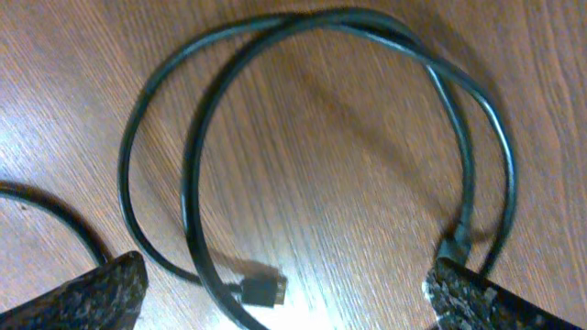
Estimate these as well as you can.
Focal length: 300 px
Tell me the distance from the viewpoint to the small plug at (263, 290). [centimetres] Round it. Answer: Depth: 19 cm.
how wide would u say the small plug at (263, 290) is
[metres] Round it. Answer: 0.03 m, roughly.
